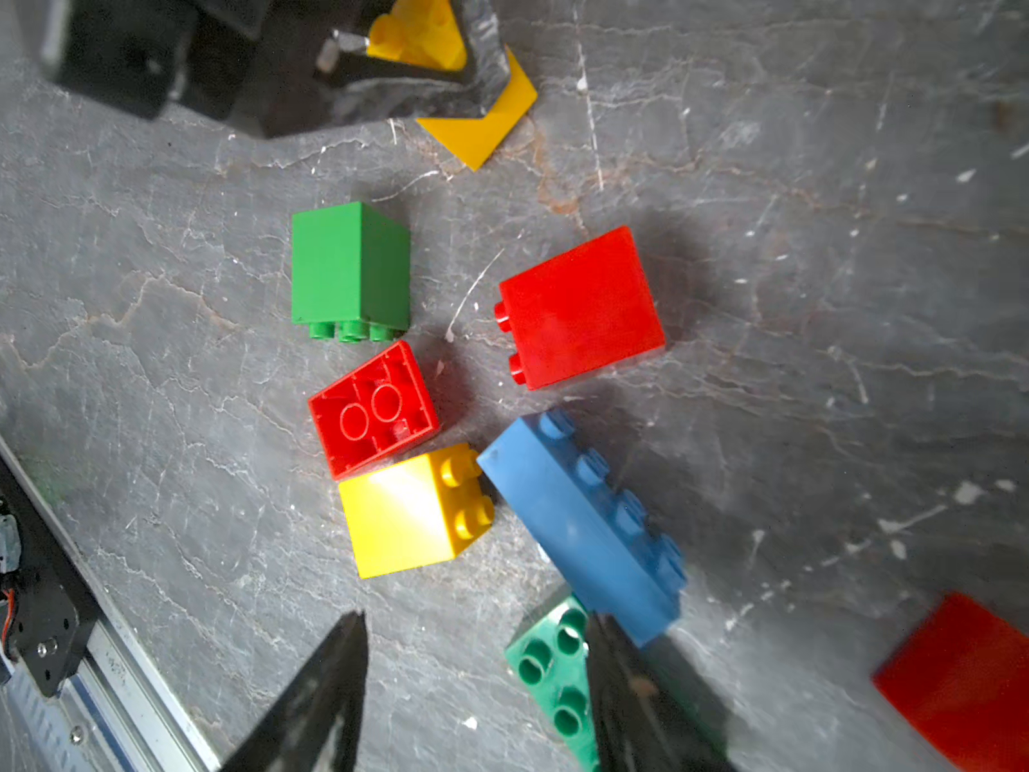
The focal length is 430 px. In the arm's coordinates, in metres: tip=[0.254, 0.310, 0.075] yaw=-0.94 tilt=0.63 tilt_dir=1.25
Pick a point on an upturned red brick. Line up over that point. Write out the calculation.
Upturned red brick: at (371, 408)
Where the gripper would land: (554, 548)
Error right in the image: about -0.064 m
Error up in the image: about 0.046 m
Image right, in the arm's axes = (cos(yaw), sin(yaw)) = (cos(-0.94), sin(-0.94)) = (0.590, -0.808)
Image up, in the arm's axes = (-sin(yaw), cos(yaw)) = (0.808, 0.590)
Move = error right * image right + error up * image up = -0.064 * (0.590, -0.808) + 0.046 * (0.808, 0.590) = (-0.001, 0.079) m
Target = tip + move = (0.254, 0.310) + (-0.001, 0.079) = (0.253, 0.389) m
Distance to move = sqrt((-0.001)^2 + 0.079^2) = 0.079 m
Lined up before the move (within 0.02 m)? 0.079 >= 0.02, so no
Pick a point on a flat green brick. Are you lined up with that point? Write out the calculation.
Flat green brick: at (546, 658)
Where the gripper would land: (554, 548)
Error right in the image: about 0.003 m
Error up in the image: about -0.025 m
Image right, in the arm's axes = (cos(yaw), sin(yaw)) = (cos(-0.94), sin(-0.94)) = (0.590, -0.808)
Image up, in the arm's axes = (-sin(yaw), cos(yaw)) = (0.808, 0.590)
Move = error right * image right + error up * image up = 0.003 * (0.590, -0.808) + (-0.025) * (0.808, 0.590) = (-0.018, -0.017) m
Target = tip + move = (0.254, 0.310) + (-0.018, -0.017) = (0.236, 0.293) m
Distance to move = sqrt((-0.018)^2 + (-0.017)^2) = 0.025 m
Lined up (within 0.02 m)? 0.025 >= 0.02, so no
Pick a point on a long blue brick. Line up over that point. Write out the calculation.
Long blue brick: at (583, 520)
Where the gripper would land: (554, 548)
Error right in the image: about 0.016 m
Error up in the image: about 0.018 m
Image right, in the arm's axes = (cos(yaw), sin(yaw)) = (cos(-0.94), sin(-0.94)) = (0.590, -0.808)
Image up, in the arm's axes = (-sin(yaw), cos(yaw)) = (0.808, 0.590)
Move = error right * image right + error up * image up = 0.016 * (0.590, -0.808) + 0.018 * (0.808, 0.590) = (0.024, -0.002) m
Target = tip + move = (0.254, 0.310) + (0.024, -0.002) = (0.278, 0.308) m
Distance to move = sqrt(0.024^2 + (-0.002)^2) = 0.024 m
Lined up before the move (within 0.02 m)? 0.024 >= 0.02, so no
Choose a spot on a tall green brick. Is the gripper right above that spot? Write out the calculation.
Tall green brick: at (348, 268)
Where the gripper would land: (554, 548)
Error right in the image: about -0.065 m
Error up in the image: about 0.091 m
Image right, in the arm's axes = (cos(yaw), sin(yaw)) = (cos(-0.94), sin(-0.94)) = (0.590, -0.808)
Image up, in the arm's axes = (-sin(yaw), cos(yaw)) = (0.808, 0.590)
Move = error right * image right + error up * image up = -0.065 * (0.590, -0.808) + 0.091 * (0.808, 0.590) = (0.035, 0.106) m
Target = tip + move = (0.254, 0.310) + (0.035, 0.106) = (0.289, 0.416) m
Distance to move = sqrt(0.035^2 + 0.106^2) = 0.112 m
Lined up (within 0.02 m)? 0.112 >= 0.02, so no
